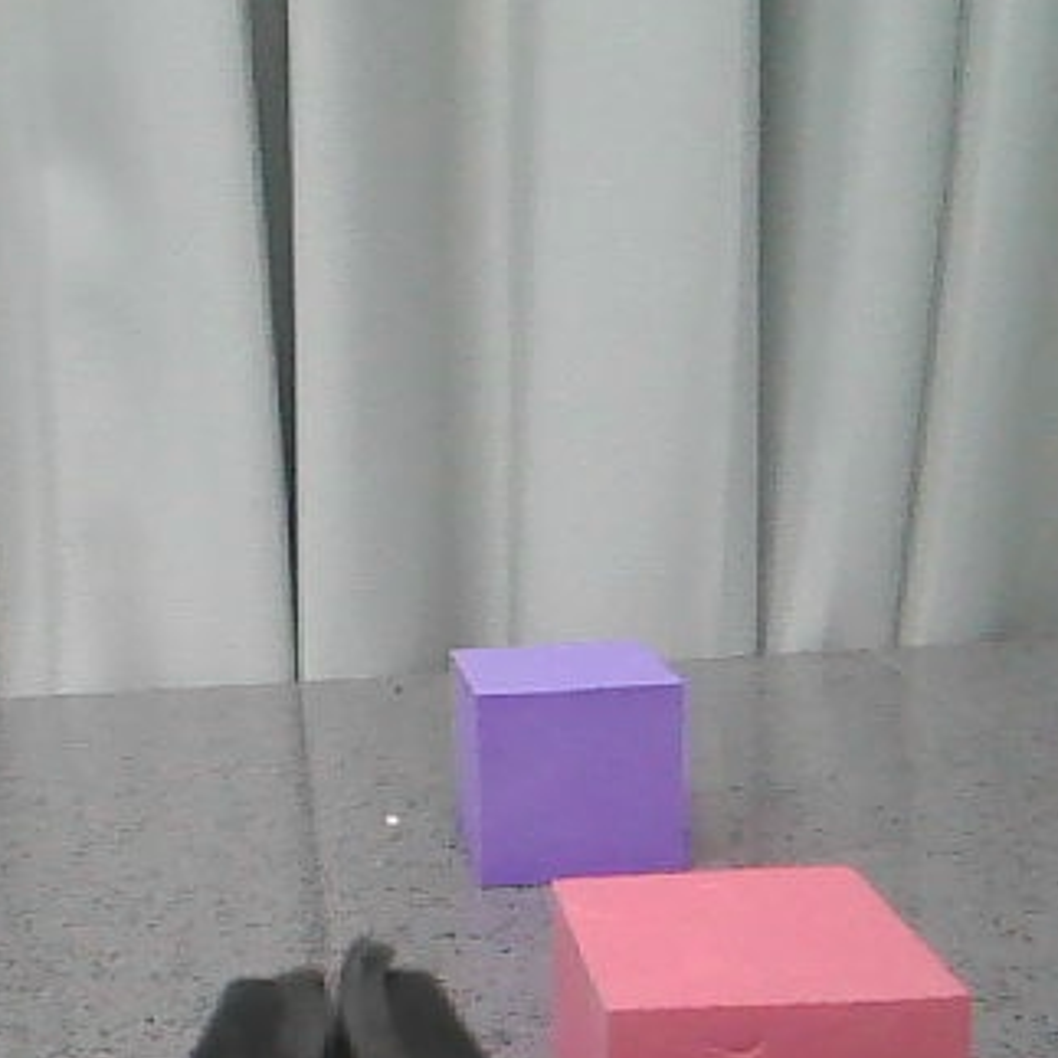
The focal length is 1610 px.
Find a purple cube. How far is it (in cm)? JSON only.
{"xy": [568, 728], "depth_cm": 46.5}
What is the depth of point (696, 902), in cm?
30.4
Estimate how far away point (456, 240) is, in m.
0.703
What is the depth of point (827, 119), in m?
0.685
